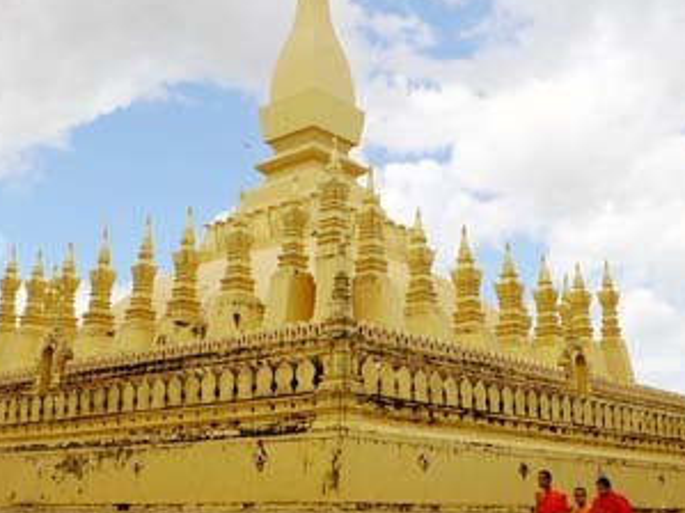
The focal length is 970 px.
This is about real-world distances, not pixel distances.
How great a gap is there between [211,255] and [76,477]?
10929mm

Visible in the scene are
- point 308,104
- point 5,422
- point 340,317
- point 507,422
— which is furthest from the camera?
point 308,104

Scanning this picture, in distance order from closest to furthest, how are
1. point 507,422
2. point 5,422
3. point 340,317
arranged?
point 340,317, point 507,422, point 5,422

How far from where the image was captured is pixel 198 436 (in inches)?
530

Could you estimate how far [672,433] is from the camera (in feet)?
66.1

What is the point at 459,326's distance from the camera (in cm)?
1976

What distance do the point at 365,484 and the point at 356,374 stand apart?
4.54 feet

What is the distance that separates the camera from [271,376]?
13.0 m

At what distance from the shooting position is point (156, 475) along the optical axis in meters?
13.8

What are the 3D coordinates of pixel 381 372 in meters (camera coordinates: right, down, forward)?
(0.51, 1.52, 12.75)

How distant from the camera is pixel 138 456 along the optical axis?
14209mm

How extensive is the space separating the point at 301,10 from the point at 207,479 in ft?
57.7

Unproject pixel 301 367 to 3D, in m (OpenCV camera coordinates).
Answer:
(-0.54, 1.45, 12.64)

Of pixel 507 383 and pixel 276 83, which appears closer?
pixel 507 383

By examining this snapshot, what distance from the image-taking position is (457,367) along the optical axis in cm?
1420

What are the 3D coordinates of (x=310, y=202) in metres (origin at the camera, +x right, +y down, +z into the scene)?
(-0.76, -1.27, 23.12)

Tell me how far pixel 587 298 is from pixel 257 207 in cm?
877

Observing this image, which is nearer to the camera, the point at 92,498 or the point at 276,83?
the point at 92,498

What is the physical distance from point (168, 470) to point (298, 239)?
6.44 m

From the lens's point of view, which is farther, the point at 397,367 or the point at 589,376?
the point at 589,376

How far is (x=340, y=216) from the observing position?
17767 mm

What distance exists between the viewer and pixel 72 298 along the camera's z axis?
2371cm

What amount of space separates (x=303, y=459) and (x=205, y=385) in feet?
8.33
